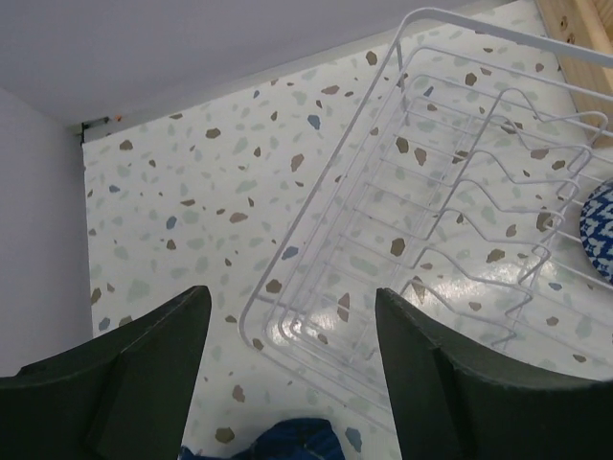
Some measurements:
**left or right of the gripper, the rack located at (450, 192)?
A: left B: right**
B

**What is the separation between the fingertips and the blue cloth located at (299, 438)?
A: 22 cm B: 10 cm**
A

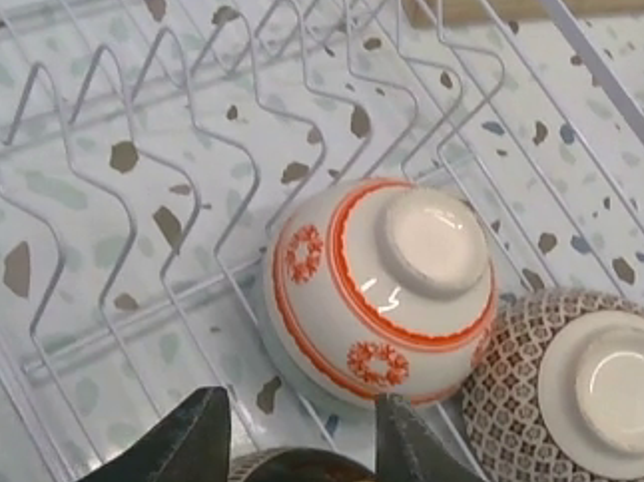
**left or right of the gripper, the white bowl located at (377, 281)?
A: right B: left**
A

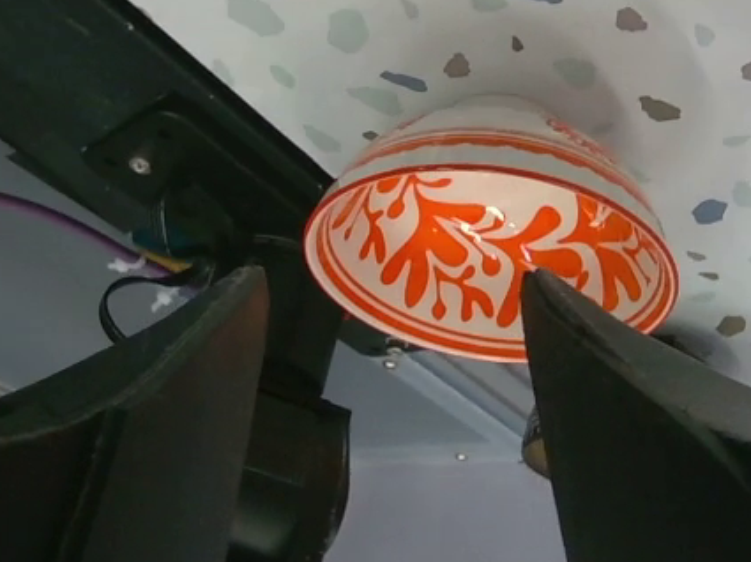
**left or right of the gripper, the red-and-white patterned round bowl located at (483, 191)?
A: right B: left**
A

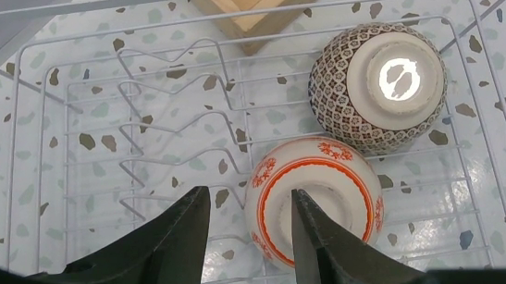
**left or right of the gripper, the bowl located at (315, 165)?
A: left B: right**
B

